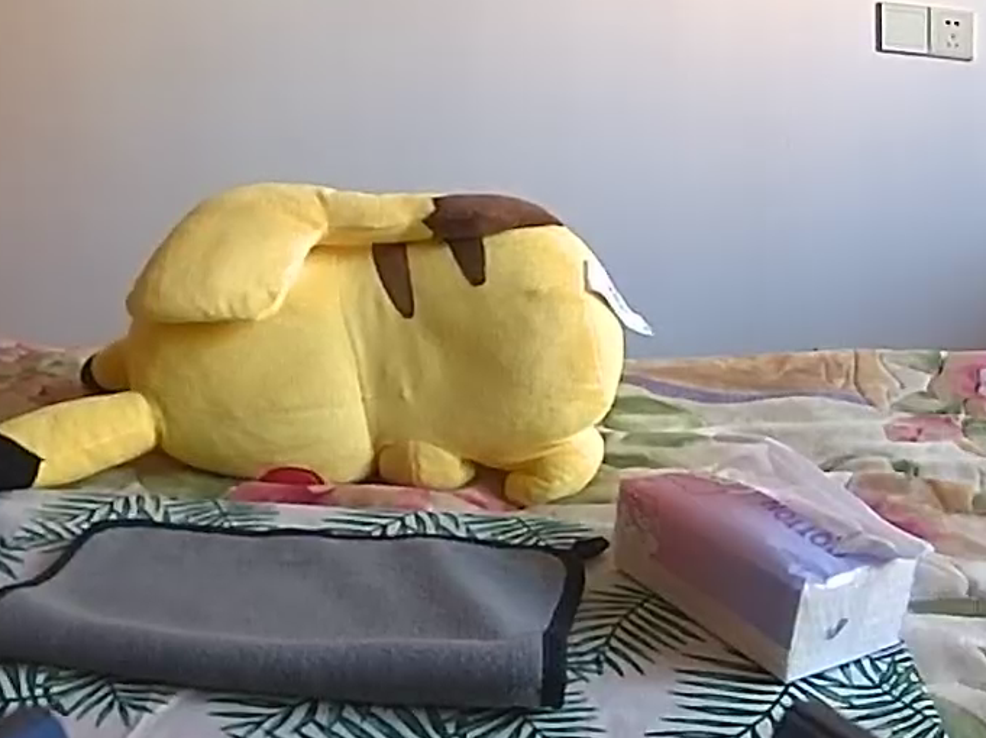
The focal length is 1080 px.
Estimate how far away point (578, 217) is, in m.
1.718
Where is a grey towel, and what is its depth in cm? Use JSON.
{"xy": [229, 612], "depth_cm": 53.8}
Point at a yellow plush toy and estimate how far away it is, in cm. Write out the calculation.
Location: (414, 339)
Edges: (299, 466), (307, 187)
Size in pixels = sqrt((307 - 299)^2 + (466 - 187)^2) = 279 px
Actual size: about 21.1 cm
Depth = focal length * actual size / size in pixels = 1080 * 21.1 / 279 = 81.7 cm
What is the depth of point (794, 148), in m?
1.611
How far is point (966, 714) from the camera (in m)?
0.473
